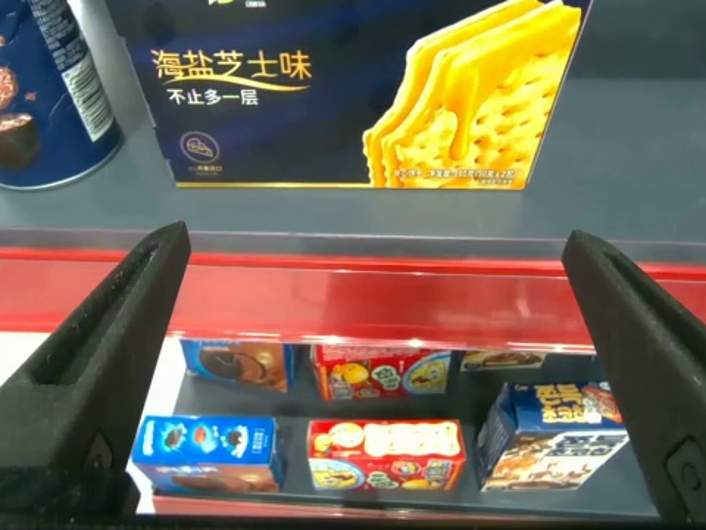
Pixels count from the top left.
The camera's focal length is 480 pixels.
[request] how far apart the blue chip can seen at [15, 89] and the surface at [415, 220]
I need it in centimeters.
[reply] 17 centimeters
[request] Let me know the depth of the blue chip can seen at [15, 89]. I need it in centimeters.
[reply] 18 centimeters
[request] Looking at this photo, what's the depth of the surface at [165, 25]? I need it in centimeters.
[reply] 16 centimeters
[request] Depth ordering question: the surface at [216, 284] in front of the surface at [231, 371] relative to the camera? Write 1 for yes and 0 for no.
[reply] 1
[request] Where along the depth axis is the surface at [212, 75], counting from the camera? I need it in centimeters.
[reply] 17 centimeters
